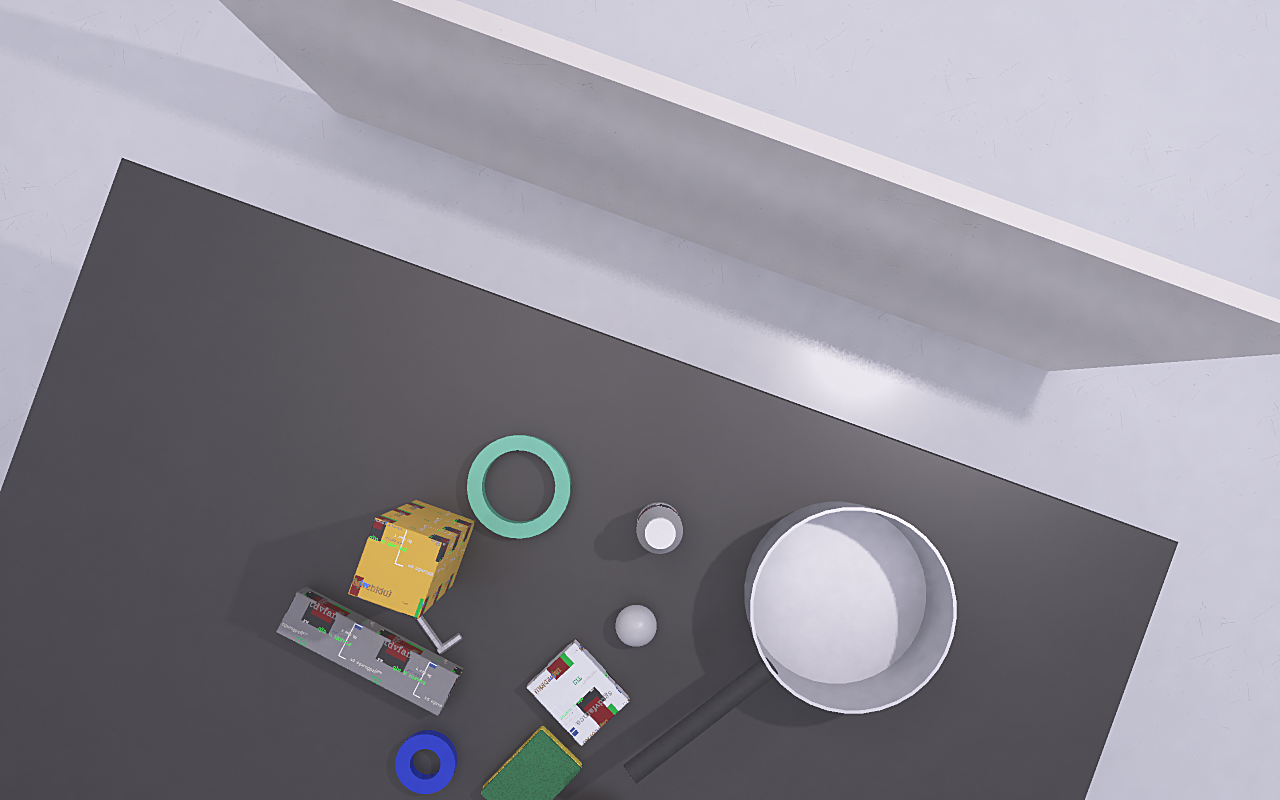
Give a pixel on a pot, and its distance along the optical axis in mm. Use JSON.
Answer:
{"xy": [834, 618], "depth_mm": 1428}

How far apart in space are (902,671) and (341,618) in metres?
0.575

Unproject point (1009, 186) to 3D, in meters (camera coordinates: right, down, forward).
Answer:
(0.589, -0.340, 2.170)

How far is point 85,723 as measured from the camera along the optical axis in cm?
143.2

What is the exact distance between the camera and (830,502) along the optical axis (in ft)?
4.646

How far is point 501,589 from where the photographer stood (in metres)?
1.432

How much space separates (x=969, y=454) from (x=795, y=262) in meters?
0.456

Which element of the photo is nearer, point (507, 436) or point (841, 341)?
point (507, 436)

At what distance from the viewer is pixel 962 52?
2.170 metres

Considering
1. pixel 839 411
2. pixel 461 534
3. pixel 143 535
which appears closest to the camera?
pixel 461 534

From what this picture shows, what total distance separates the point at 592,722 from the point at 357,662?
249 millimetres

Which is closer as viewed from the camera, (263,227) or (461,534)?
(461,534)

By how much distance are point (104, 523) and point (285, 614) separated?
0.223 metres

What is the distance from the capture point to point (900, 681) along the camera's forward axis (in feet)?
4.477

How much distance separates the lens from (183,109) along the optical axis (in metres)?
2.170

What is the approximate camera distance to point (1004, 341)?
2.009 metres

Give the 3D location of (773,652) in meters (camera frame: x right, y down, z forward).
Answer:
(0.140, 0.265, 1.428)

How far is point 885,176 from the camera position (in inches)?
48.99
